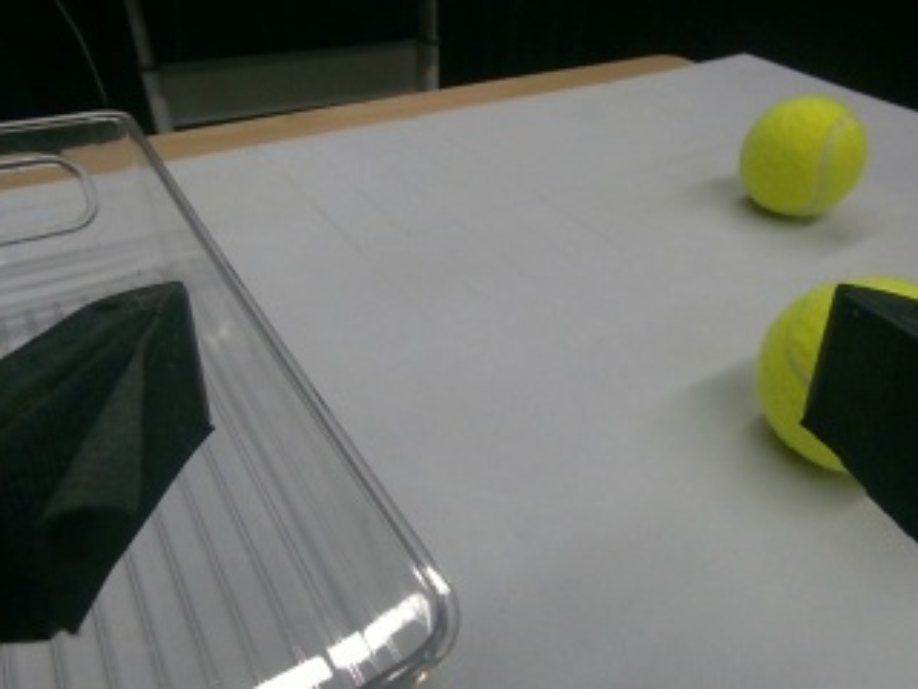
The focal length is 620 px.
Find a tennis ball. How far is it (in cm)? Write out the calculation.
Pixel: (807, 139)
Endpoints: (762, 115), (841, 194)
Span in pixels = sqrt((841 - 762)^2 + (194 - 115)^2) = 112 px
Real span ≈ 6.3 cm
Distance from the camera = focal length * real span / span in pixels = 620 * 6.3 / 112 = 34.9 cm
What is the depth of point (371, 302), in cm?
27.9
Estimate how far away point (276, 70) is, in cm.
155.1
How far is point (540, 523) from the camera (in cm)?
19.3
